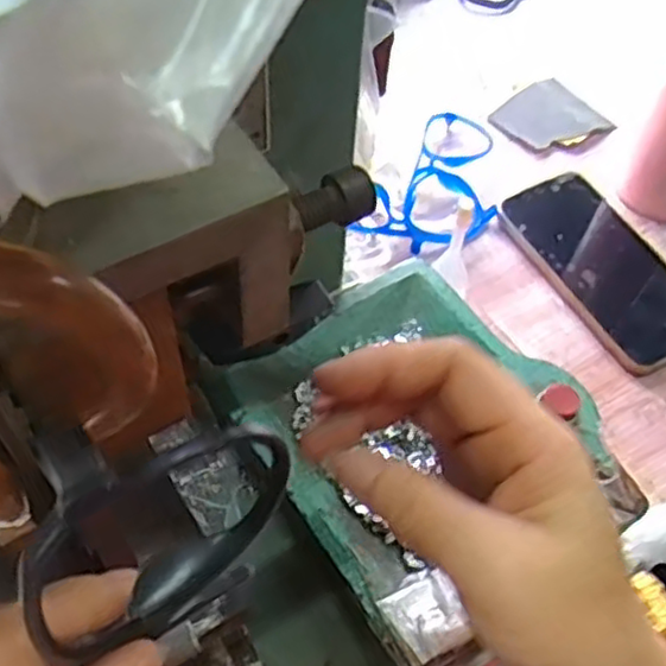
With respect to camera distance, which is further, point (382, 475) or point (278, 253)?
point (382, 475)

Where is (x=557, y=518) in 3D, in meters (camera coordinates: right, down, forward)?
(0.065, 0.054, 0.229)

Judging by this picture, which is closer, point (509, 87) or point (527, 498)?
point (527, 498)

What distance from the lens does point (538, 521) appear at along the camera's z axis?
0.758 feet

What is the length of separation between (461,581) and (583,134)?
1.591 feet

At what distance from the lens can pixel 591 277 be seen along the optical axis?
1.803ft

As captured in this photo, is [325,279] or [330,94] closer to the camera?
[330,94]

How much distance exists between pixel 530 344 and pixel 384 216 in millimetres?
134

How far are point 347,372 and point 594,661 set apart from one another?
11.1 centimetres

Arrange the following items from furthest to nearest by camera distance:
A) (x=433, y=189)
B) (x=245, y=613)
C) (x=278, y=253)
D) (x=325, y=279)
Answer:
(x=433, y=189) → (x=325, y=279) → (x=245, y=613) → (x=278, y=253)

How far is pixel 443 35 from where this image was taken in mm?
712

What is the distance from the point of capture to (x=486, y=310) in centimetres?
53.9

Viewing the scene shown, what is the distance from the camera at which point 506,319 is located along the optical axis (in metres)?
0.54

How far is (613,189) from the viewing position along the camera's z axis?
1.972 feet

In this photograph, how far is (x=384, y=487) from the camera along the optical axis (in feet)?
0.78

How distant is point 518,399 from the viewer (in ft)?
0.81

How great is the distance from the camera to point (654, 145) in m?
0.56

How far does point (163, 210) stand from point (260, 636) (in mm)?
270

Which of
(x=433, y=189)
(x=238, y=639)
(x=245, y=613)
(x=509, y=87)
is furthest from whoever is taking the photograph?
(x=509, y=87)

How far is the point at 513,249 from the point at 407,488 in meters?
0.36

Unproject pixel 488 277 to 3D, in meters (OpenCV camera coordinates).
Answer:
(0.108, -0.038, 0.555)

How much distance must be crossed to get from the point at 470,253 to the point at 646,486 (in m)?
0.20

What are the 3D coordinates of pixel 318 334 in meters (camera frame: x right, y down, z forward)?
(-0.008, 0.001, 0.431)
